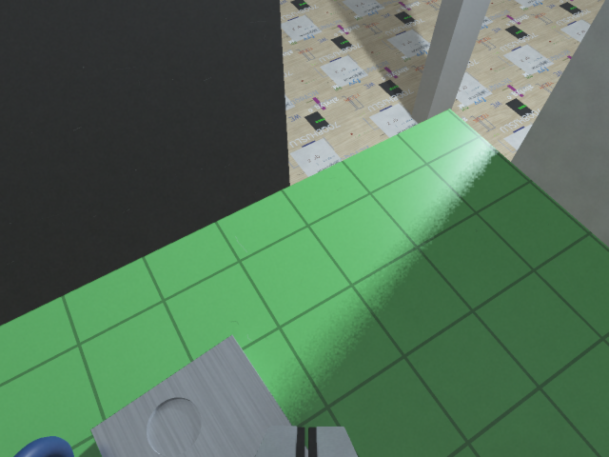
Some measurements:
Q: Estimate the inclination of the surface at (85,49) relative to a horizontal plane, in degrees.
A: 90
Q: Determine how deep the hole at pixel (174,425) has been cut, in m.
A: 0.004
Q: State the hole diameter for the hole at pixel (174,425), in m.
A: 0.030
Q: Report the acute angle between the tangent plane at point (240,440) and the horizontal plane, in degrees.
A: 0
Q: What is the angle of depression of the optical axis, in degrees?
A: 57
